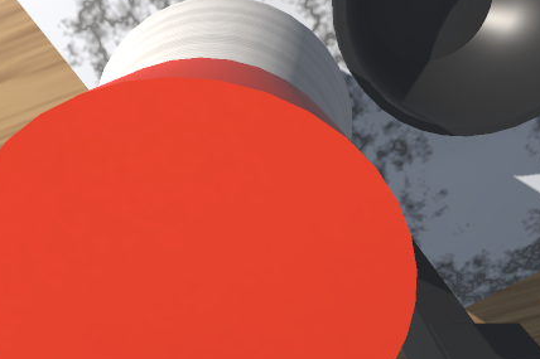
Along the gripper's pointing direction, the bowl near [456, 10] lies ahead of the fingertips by 0.8 inches.
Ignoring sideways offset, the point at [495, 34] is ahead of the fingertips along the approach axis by 0.7 inches.
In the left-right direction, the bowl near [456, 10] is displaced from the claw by 2.6 inches right.
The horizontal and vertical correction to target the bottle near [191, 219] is 0.6 inches left and 3.1 inches up.
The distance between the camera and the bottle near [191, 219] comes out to 0.9 inches.
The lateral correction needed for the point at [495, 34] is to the right.
